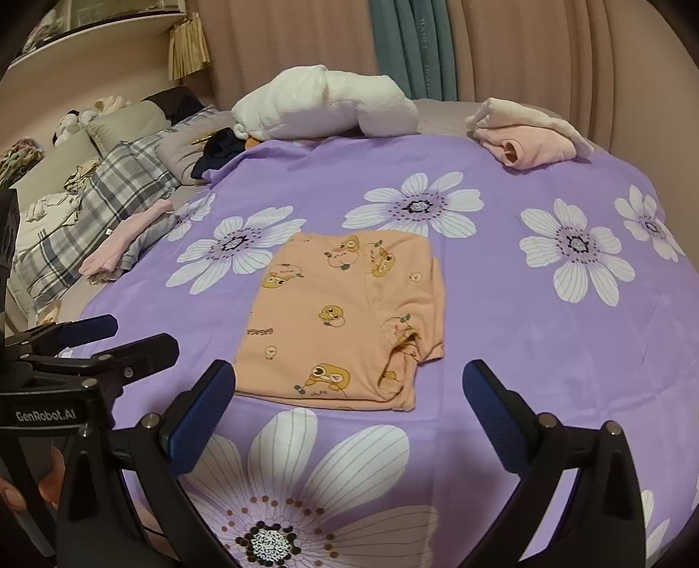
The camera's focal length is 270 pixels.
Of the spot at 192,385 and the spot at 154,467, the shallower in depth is the spot at 154,467.
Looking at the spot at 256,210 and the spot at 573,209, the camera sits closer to the spot at 573,209.
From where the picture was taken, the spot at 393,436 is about 19.2 centimetres away.
